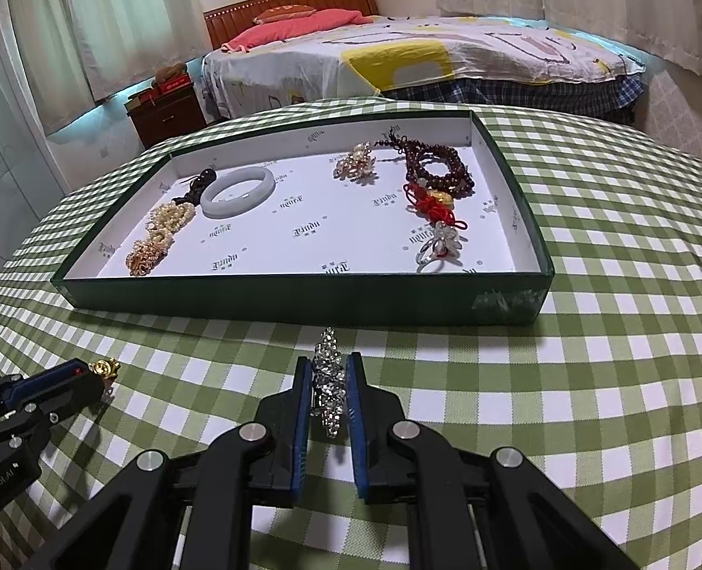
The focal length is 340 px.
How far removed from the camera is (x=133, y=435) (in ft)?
0.43

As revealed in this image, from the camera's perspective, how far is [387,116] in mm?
279

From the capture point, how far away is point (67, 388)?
0.388ft

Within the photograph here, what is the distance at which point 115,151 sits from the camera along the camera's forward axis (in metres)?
1.90

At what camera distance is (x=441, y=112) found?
26.7cm

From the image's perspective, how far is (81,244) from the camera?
0.722ft

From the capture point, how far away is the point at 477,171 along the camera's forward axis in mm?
247

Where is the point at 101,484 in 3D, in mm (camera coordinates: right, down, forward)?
(-123, 102, 111)

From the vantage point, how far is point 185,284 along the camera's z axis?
0.16 metres

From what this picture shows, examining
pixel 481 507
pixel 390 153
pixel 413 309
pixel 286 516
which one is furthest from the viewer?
pixel 390 153

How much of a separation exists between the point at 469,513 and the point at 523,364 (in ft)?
0.33

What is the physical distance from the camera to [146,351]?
0.17 meters

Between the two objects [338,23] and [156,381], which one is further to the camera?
[338,23]

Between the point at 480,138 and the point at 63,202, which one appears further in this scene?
the point at 63,202

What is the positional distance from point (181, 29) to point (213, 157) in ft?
7.37

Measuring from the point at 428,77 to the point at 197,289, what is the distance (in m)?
0.57

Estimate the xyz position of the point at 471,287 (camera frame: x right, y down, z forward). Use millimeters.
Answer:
(49, 1, 131)

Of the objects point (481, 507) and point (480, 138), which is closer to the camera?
point (481, 507)

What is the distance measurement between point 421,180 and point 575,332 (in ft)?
0.43

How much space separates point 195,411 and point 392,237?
14.8 centimetres

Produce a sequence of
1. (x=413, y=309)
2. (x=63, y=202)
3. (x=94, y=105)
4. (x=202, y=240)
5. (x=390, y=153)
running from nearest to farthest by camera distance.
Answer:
(x=413, y=309), (x=202, y=240), (x=390, y=153), (x=63, y=202), (x=94, y=105)

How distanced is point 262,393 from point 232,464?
0.08 m

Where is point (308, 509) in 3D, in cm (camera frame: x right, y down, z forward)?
(-1.4, 8.4, 10.5)
